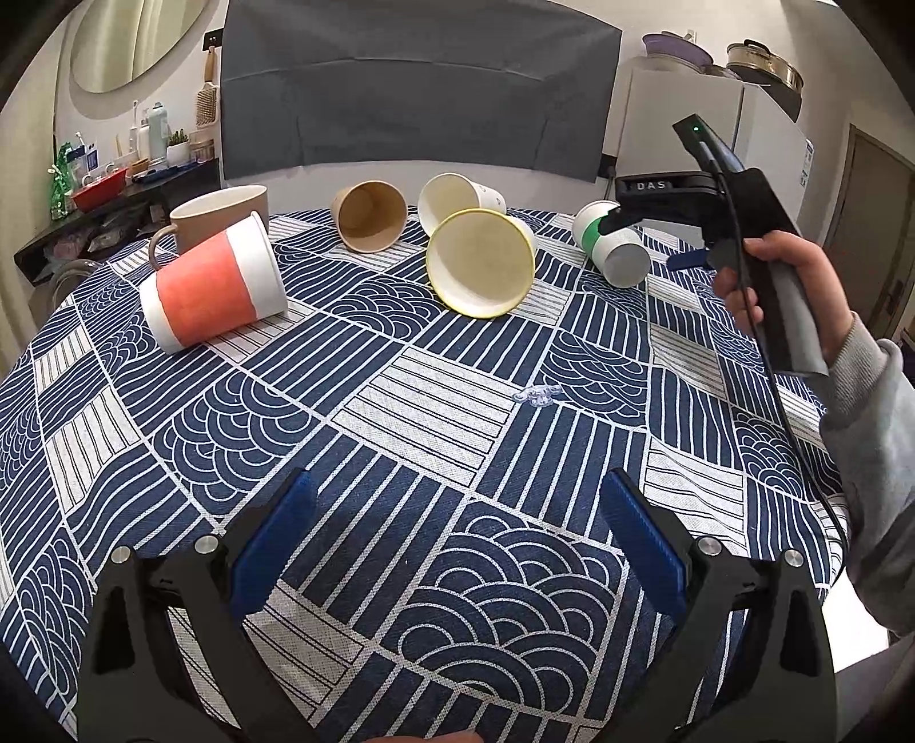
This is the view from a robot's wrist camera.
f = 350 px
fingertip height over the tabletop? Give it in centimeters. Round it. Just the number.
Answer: 2
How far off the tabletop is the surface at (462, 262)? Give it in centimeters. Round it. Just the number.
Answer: 3
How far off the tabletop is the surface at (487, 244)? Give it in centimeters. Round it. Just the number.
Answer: 5
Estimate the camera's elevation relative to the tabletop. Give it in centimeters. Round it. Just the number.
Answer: 13
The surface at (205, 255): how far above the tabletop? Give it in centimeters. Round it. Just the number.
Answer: 6
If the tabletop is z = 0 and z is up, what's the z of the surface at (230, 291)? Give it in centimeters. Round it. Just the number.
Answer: 4
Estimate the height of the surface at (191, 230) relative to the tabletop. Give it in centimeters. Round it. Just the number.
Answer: 5
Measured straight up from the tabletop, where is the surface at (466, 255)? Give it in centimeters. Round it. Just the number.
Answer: 4
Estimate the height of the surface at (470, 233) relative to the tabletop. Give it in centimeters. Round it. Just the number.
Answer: 5
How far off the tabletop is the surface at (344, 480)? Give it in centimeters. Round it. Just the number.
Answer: 0
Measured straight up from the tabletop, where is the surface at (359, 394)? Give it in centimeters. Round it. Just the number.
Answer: 0
